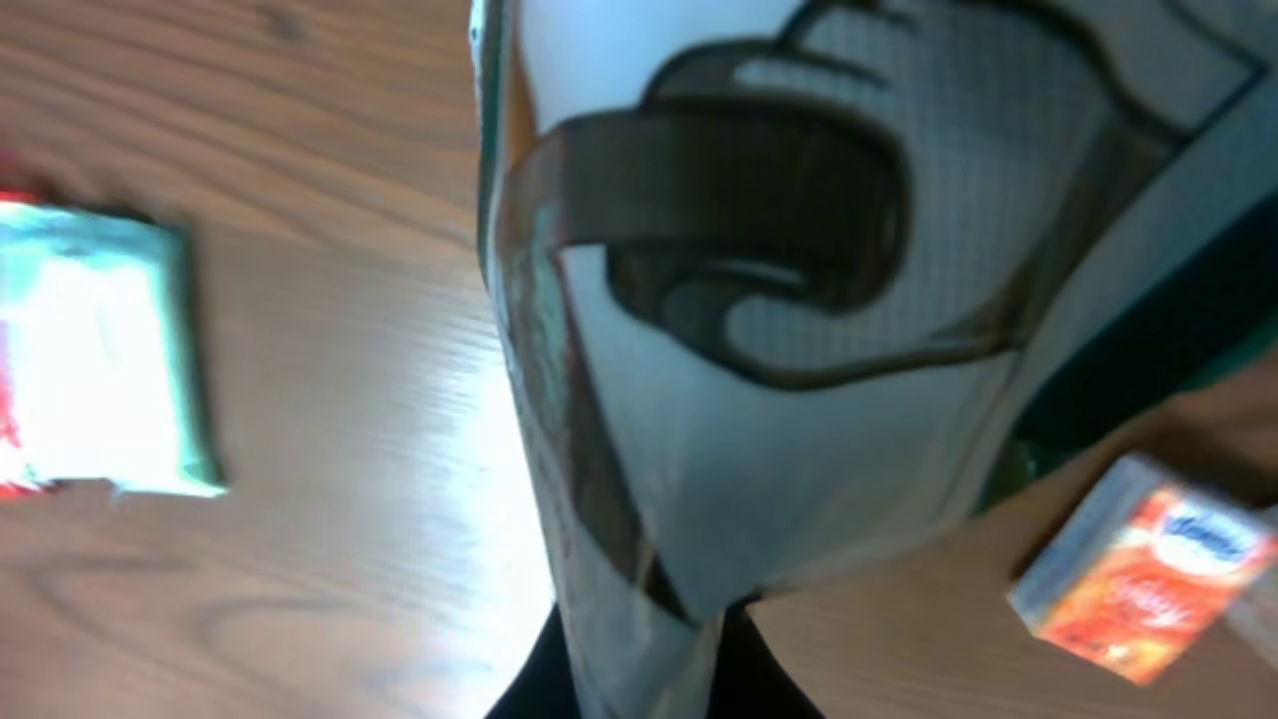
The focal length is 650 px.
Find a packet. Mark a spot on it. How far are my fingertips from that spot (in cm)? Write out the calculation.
Where the fingertips would meet: at (631, 594), depth ≈ 9.5 cm
Packet: at (104, 420), depth ≈ 28.1 cm
Forward = object depth - fingertip depth = 28.1 - 9.5 = 18.6 cm
Right of the fingertips ≈ -23.1 cm
Down from the fingertips ≈ -0.7 cm
Total distance = √(forward² + right² + down²) = √(18.6² + (-23.1)² + (-0.7)²) = 29.7 cm
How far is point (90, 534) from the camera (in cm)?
33.7
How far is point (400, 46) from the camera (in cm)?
24.1
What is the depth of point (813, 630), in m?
0.290
